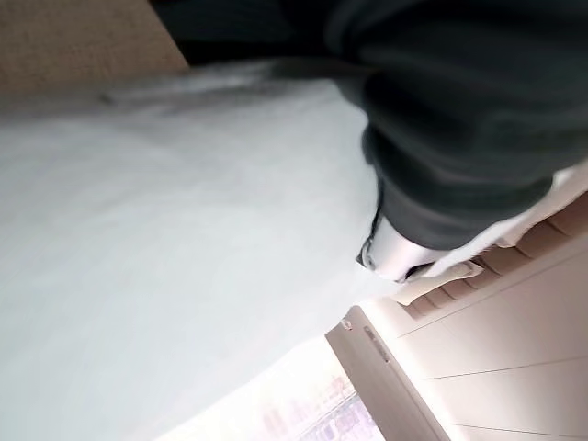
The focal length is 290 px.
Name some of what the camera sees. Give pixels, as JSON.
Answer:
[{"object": "white duvet", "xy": [166, 276]}]

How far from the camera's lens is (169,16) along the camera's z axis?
0.436 ft

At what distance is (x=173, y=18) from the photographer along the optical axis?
13.3cm
